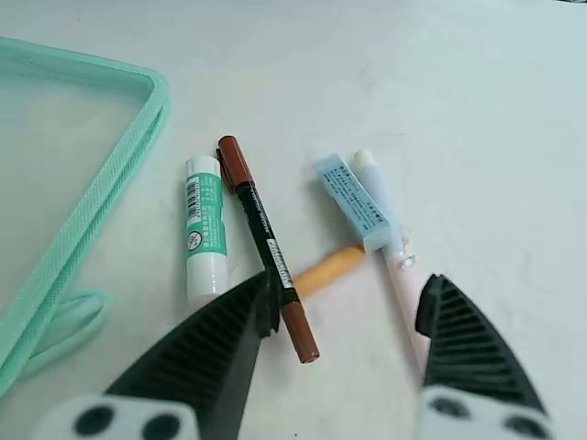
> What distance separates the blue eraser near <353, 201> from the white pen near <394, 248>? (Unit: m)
0.030 m
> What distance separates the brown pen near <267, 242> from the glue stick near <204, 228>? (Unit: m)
0.031 m
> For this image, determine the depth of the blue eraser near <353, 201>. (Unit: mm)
199 mm
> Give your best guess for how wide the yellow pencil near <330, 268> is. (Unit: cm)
1.2 cm
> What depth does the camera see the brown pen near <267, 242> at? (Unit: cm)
19.4 cm
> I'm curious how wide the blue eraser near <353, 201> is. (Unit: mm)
15 mm
